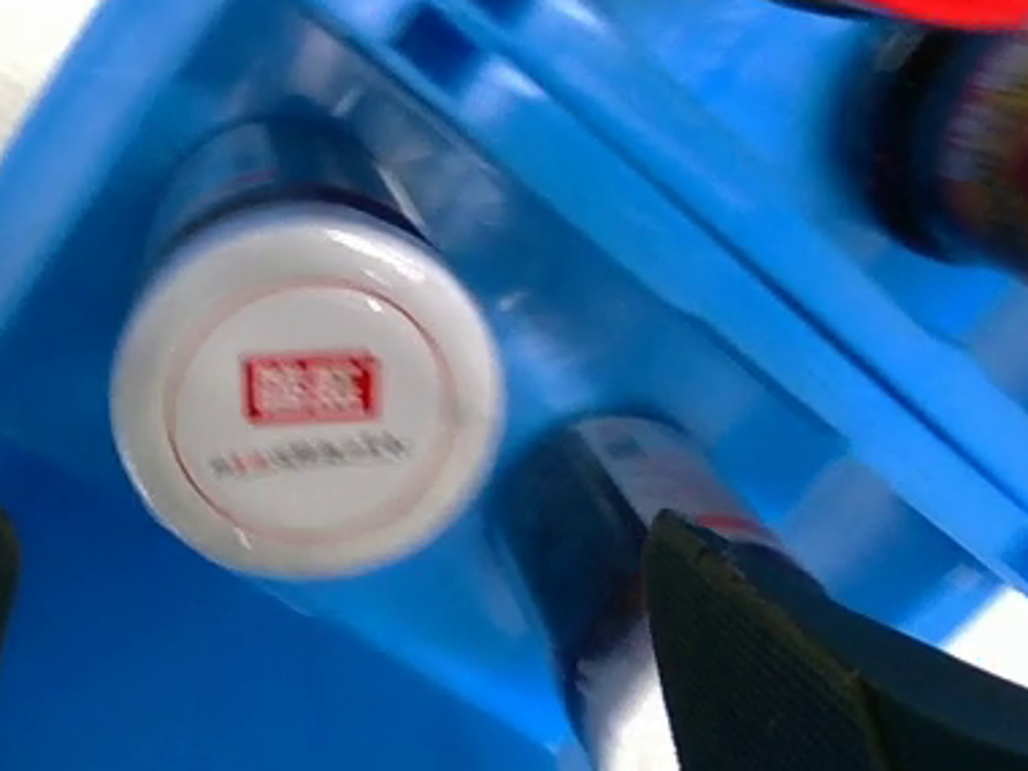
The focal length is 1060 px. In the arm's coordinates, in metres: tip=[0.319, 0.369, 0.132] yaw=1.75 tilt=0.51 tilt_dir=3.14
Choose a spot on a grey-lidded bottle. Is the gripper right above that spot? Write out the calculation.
Grey-lidded bottle: at (309, 390)
Where the gripper would land: (319, 466)
Offset right in the picture ~ -0.002 m
Offset up in the picture ~ 0.014 m
Picture right, in the arm's axes = (cos(yaw), sin(yaw)) = (cos(1.75), sin(1.75)) = (-0.178, 0.984)
Picture up, in the arm's axes = (-sin(yaw), cos(yaw)) = (-0.984, -0.178)
Move = offset right * picture right + offset up * picture up = -0.002 * (-0.178, 0.984) + 0.014 * (-0.984, -0.178) = (-0.013, -0.004) m
New position = tip + move = (0.319, 0.369) + (-0.013, -0.004) = (0.306, 0.365) m
Length of the move = sqrt((-0.013)**2 + (-0.004)**2) = 0.014 m
Lined up (within 0.02 m)? 0.014 < 0.02, so yes
